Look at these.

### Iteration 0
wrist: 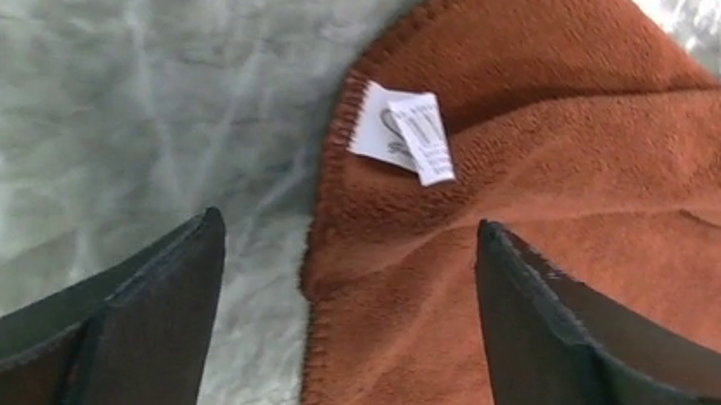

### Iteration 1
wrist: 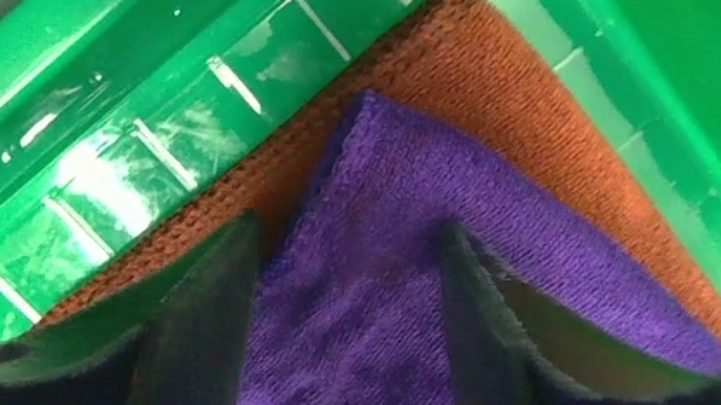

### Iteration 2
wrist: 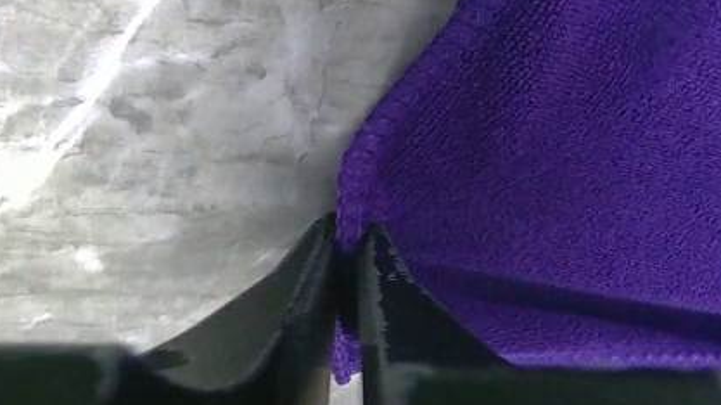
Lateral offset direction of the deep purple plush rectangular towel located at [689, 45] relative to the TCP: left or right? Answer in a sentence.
In the photo, the deep purple plush rectangular towel located at [689, 45] is found to the right of the gripper.

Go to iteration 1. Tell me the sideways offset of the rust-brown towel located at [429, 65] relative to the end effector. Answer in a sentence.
I need to move sideways to line up with the rust-brown towel located at [429, 65], and the move is 0.018 m right.

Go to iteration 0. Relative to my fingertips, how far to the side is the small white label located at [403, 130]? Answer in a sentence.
Measured left/right from the fingertips, the small white label located at [403, 130] sits 0.013 m right.

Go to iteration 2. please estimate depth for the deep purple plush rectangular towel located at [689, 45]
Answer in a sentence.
The estimated depth of the deep purple plush rectangular towel located at [689, 45] from the camera is 0.128 m.

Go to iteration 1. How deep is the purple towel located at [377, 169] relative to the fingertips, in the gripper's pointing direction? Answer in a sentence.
The forward distance from the fingertips along the gripper's axis to the purple towel located at [377, 169] is 0.007 m.

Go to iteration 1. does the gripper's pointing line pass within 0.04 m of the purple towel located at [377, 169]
Yes

